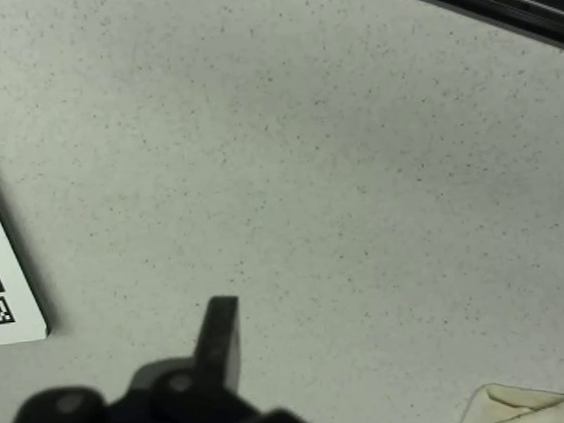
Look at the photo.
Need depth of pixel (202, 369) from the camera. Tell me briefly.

Close to 120 mm.

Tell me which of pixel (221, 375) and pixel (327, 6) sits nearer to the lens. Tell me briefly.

That would be pixel (221, 375).

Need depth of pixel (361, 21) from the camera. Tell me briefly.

Somewhere near 373 mm.

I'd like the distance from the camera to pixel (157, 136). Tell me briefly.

425 mm or so.

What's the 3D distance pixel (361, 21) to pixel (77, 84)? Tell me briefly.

It's about 187 mm.

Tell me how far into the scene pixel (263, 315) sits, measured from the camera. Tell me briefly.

476 mm.

